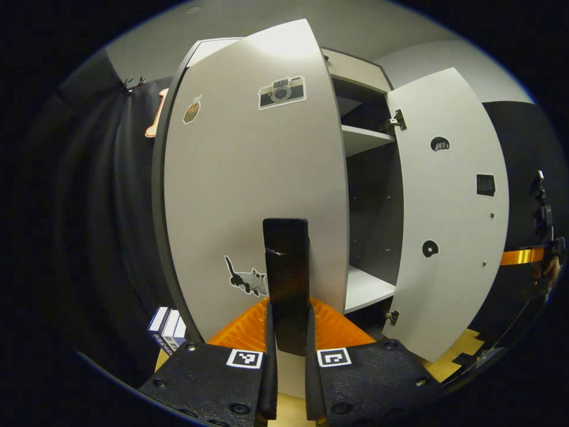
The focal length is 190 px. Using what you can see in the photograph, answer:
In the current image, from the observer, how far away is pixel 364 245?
569mm

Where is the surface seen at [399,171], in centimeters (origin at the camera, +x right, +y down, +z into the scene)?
(27.8, -11.5, 39.1)

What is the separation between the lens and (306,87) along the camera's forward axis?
13.3 centimetres

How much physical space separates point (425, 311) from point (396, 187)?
360mm

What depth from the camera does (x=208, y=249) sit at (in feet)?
0.610

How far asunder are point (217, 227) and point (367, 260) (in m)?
0.525

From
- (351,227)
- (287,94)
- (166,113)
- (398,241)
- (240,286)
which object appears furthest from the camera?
(351,227)

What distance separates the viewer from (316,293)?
0.476 feet

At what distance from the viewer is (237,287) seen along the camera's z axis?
0.178 m

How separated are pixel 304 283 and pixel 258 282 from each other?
71 mm

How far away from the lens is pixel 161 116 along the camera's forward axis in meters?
0.215

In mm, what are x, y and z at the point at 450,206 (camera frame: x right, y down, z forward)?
(310, -13, 255)

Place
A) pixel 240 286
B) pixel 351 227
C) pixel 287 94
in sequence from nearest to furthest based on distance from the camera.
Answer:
1. pixel 287 94
2. pixel 240 286
3. pixel 351 227

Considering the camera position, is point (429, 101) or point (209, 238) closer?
point (209, 238)

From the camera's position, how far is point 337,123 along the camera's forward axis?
0.131m

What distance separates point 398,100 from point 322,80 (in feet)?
1.168

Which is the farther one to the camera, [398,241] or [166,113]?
[398,241]

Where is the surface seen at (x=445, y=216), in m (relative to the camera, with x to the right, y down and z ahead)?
(0.309, 0.009, 0.268)

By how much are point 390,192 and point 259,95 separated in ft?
1.386

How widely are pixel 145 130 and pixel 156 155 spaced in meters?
0.572

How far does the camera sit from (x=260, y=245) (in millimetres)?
160

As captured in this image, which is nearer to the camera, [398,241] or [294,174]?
[294,174]

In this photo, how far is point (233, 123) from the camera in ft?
0.522
